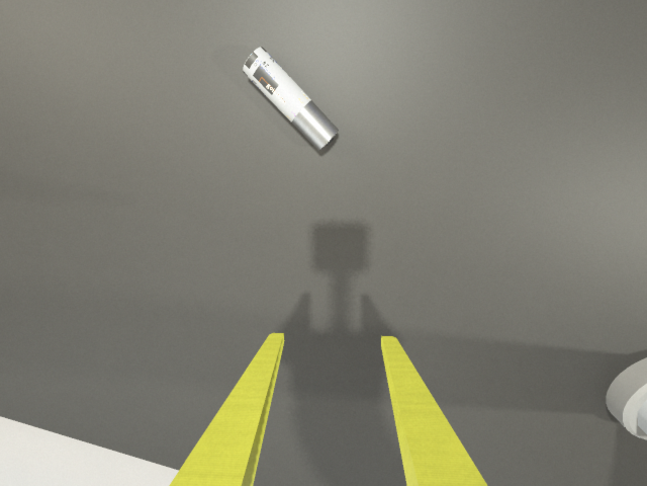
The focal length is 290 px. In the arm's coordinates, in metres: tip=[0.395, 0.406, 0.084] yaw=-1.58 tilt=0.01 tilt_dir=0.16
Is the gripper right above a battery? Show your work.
Battery: pixel (289, 98)
Going straight down, the gripper lands at: (334, 237)
Offset right in the image ≈ -0.029 m
Offset up in the image ≈ 0.095 m
Image right, in the arm's axes = (cos(yaw), sin(yaw)) = (cos(-1.58), sin(-1.58)) = (-0.009, -1.000)
Image up, in the arm's axes = (-sin(yaw), cos(yaw)) = (1.000, -0.009)
Move = offset right × image right + offset up × image up = -0.029 × (-0.009, -1.000) + 0.095 × (1.000, -0.009) = (0.095, 0.028) m
Target = tip + move = (0.395, 0.406) + (0.095, 0.028) = (0.490, 0.434) m
Distance to move = √(0.095² + 0.028²) = 0.099 m
Lined up (within 0.02 m)? 0.099 ≥ 0.02, so no
